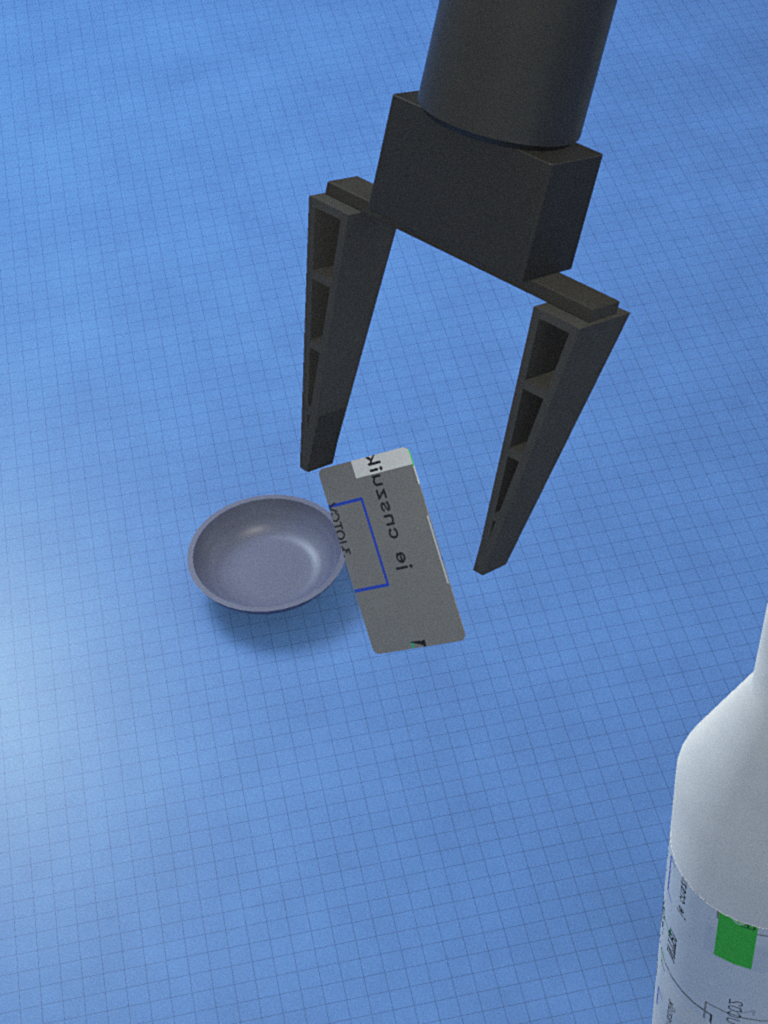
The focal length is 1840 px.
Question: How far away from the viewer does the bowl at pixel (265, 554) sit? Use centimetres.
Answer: I'd estimate 98.6 cm.

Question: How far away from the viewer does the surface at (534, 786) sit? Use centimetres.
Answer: I'd estimate 87.5 cm.

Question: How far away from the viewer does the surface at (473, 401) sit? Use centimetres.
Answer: I'd estimate 106.8 cm.

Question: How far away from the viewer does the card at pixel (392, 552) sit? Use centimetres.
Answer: I'd estimate 79.4 cm.

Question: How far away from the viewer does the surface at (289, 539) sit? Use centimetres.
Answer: I'd estimate 99.3 cm.

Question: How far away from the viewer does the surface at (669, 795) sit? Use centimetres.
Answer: I'd estimate 86.7 cm.

